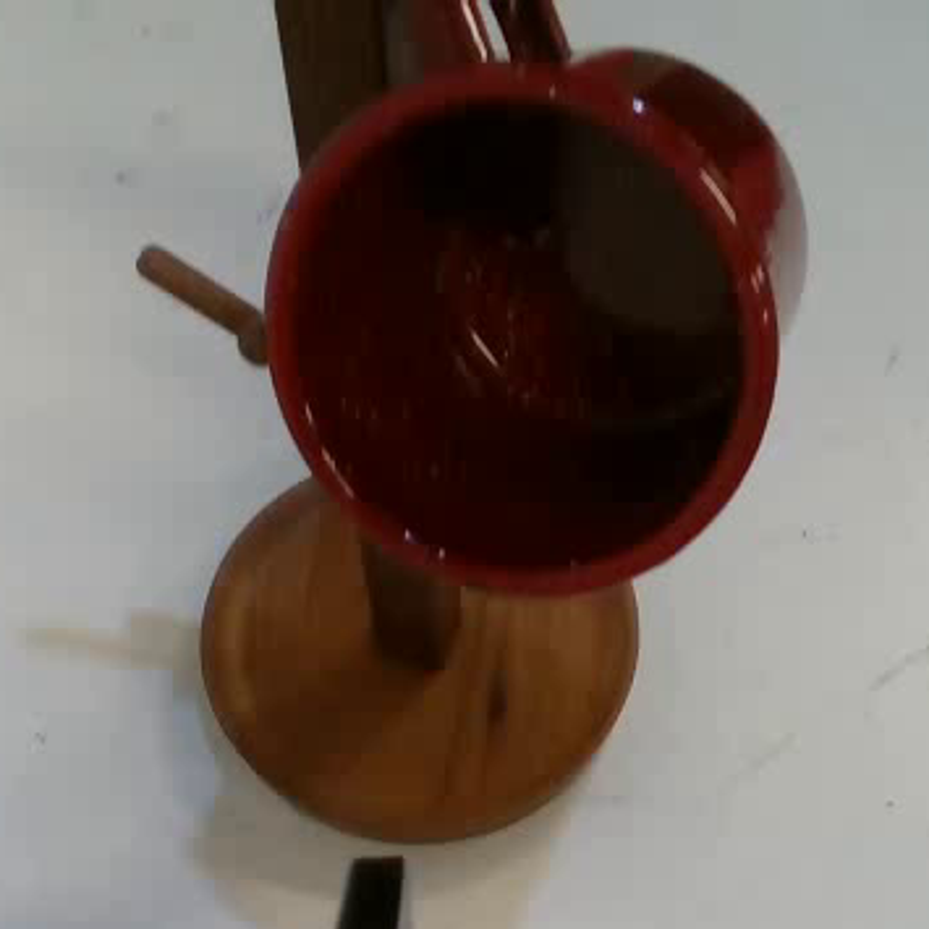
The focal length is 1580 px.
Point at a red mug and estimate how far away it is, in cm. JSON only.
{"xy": [537, 262], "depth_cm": 36.3}
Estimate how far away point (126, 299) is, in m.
0.642
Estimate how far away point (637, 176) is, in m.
0.329
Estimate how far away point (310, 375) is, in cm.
31.2
